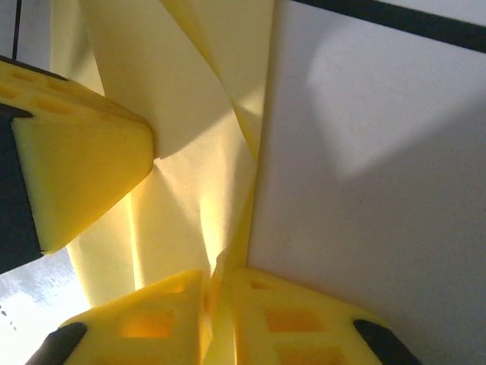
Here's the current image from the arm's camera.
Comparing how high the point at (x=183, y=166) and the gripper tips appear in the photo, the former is higher.
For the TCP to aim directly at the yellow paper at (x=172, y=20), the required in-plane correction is 1 centimeter to the left and 6 centimeters up.
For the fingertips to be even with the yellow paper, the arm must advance 3 centimeters.
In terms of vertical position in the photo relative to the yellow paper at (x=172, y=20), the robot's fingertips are further down.
